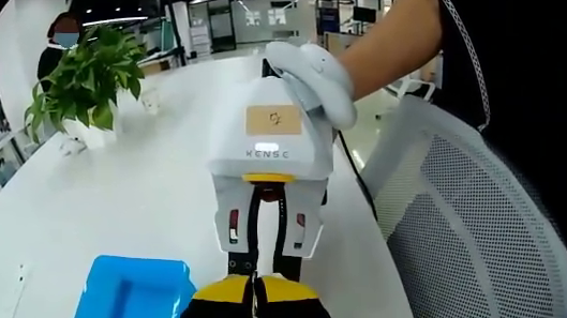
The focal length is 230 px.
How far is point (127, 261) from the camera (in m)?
0.201
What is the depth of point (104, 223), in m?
0.316
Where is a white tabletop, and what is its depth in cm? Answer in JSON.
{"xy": [158, 190], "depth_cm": 37.6}
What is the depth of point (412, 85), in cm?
154.7
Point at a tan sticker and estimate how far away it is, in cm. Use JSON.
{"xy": [272, 119], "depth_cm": 10.2}
